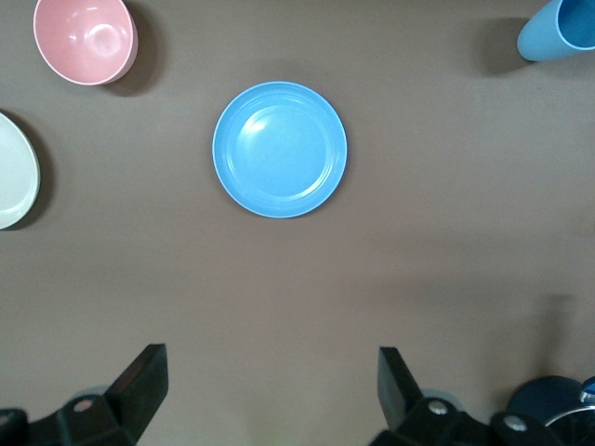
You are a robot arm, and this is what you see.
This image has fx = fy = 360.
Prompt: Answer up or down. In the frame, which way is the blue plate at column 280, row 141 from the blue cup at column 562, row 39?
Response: down

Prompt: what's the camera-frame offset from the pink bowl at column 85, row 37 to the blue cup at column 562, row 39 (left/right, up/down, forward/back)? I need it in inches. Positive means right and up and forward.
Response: 24.5, -2.2, -3.9

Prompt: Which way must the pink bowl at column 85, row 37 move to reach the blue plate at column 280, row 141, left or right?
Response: right

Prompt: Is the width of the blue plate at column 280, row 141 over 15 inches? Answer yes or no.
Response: No

